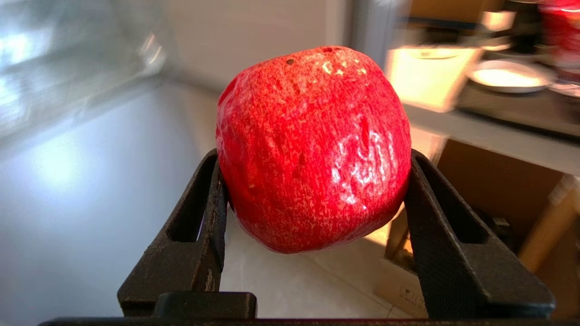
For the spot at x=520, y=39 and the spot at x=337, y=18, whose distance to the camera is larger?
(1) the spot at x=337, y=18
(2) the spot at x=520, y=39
2
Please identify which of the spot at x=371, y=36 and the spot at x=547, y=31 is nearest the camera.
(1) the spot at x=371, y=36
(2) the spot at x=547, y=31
1
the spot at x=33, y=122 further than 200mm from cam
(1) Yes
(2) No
1
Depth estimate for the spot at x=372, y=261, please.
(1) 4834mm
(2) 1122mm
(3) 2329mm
2
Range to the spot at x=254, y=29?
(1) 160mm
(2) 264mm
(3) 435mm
3
